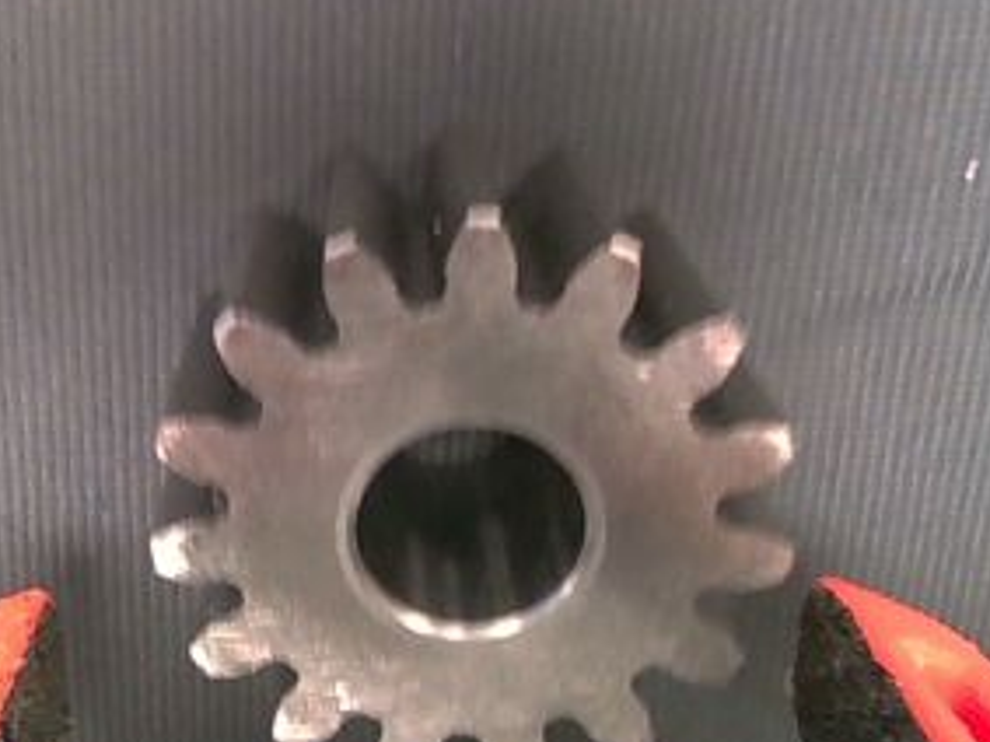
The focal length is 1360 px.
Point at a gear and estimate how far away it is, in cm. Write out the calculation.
Location: (442, 586)
Opposite edges: (222, 497), (732, 497)
Span in pixels = 732 - 222 = 510 px
Actual span ≈ 3.2 cm
Distance = focal length × actual span / span in pixels = 1360 × 3.2 / 510 = 8.5 cm
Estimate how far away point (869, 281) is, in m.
0.105
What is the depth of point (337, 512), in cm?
8.6
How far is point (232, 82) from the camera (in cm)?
10.1
